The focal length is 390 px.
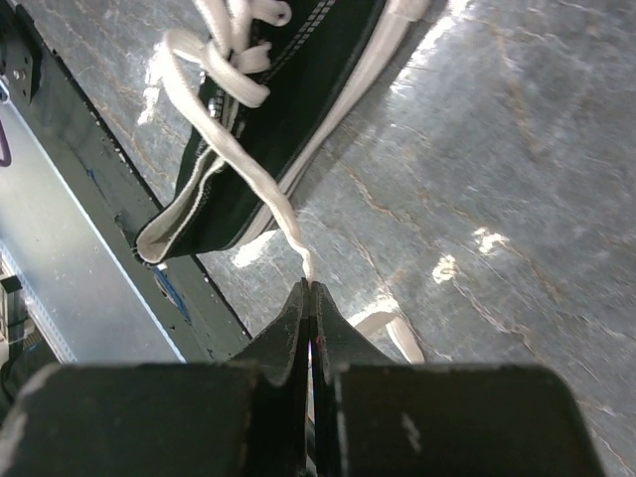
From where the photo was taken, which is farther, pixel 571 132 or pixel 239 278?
pixel 239 278

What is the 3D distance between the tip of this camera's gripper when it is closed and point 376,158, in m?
0.08

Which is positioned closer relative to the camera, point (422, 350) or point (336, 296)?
point (422, 350)

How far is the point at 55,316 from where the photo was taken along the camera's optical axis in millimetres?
622

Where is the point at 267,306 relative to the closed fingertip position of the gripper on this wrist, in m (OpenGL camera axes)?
(-0.034, -0.029, -0.136)

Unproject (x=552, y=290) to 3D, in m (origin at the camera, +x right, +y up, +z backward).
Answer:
(0.100, -0.022, -0.163)

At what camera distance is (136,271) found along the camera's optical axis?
387 mm

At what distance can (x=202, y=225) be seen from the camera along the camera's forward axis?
21.2cm

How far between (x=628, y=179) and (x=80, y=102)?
398 millimetres

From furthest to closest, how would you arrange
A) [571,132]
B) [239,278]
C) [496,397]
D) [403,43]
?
1. [239,278]
2. [403,43]
3. [571,132]
4. [496,397]

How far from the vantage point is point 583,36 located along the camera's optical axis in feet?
0.42

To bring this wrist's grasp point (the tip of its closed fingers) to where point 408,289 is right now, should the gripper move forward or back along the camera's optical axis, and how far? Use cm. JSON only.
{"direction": "forward", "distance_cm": 5.7}

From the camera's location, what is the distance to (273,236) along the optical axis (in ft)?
0.83

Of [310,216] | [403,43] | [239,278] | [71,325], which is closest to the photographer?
[403,43]

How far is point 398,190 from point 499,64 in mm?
68

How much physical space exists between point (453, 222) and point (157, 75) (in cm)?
22.4

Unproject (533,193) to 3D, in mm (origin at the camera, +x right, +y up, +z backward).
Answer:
(87, 18, -155)

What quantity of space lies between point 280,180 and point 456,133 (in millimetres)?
87

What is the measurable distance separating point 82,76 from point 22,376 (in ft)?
2.54

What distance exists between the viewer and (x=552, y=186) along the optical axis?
0.15 meters

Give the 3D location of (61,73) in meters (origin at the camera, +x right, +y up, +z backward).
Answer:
(-0.232, 0.151, -0.350)

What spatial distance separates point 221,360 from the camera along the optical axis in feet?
1.14

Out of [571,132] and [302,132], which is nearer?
[571,132]

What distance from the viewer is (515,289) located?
0.566 feet

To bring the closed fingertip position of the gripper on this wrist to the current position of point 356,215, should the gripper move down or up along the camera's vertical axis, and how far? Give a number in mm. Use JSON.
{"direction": "up", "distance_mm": 34}

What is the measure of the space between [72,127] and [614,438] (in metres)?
0.46

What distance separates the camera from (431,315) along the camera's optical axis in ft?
0.67
